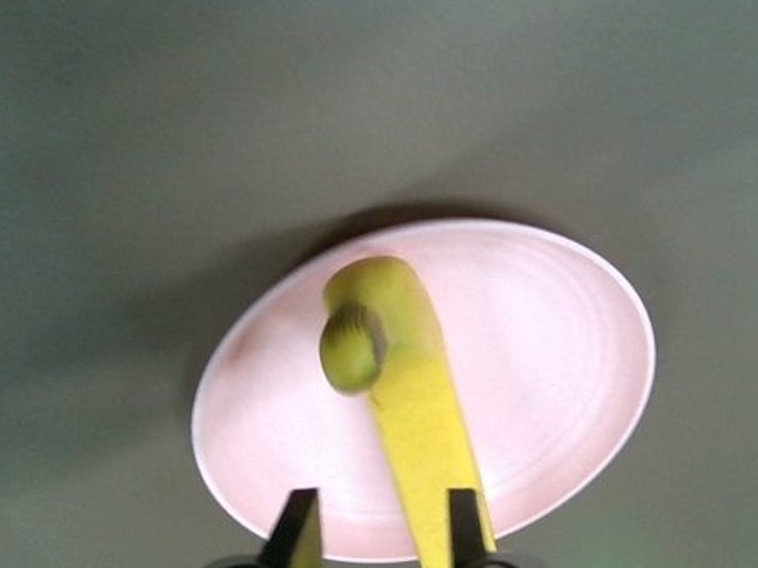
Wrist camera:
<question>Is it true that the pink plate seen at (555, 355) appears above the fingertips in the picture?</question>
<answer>yes</answer>
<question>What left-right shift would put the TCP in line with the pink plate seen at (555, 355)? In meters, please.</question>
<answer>right by 0.069 meters</answer>
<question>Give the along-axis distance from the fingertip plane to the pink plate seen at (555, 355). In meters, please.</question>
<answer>0.123 meters</answer>
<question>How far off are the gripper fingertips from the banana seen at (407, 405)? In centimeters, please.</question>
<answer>7.0 centimeters</answer>
